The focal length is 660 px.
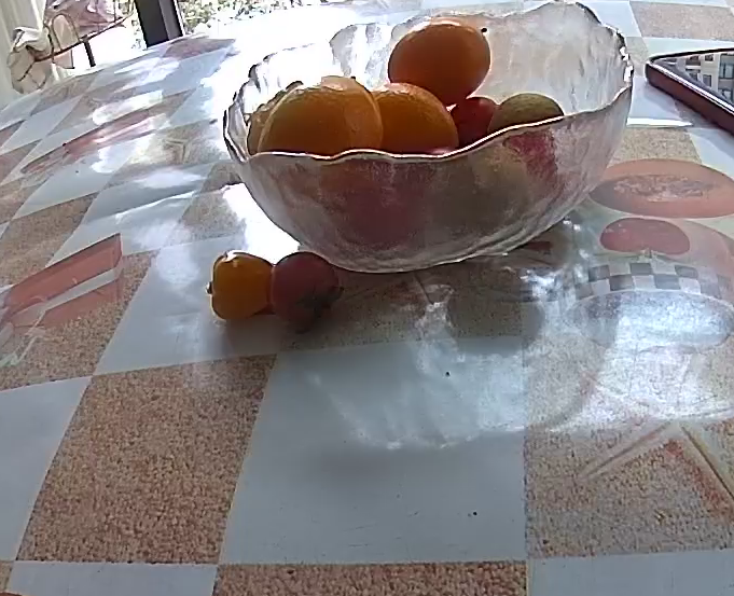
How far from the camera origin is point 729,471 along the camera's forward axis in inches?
4.78

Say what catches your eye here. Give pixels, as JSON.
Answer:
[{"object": "glass bowl", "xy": [445, 208]}]

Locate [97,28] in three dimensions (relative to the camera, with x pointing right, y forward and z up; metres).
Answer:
(-0.699, 1.474, 0.688)

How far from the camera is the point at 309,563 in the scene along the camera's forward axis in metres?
0.130

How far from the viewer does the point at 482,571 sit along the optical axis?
4.67 inches

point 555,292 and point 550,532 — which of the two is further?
point 555,292

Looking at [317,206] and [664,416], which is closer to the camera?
[664,416]

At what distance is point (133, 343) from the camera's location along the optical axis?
0.678 ft

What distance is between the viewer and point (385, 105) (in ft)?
0.660

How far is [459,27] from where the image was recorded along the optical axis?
0.227 metres

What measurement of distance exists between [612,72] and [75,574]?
0.678 feet

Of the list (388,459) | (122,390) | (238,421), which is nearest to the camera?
(388,459)

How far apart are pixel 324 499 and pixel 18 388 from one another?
0.434 feet

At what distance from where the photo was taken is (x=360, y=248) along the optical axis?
0.178 m

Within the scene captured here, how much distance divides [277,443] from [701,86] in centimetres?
22.8

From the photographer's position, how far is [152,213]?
27.4 centimetres

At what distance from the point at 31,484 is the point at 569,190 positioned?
171mm

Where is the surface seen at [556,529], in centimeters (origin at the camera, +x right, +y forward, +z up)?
(3.7, 12.2, -4.6)
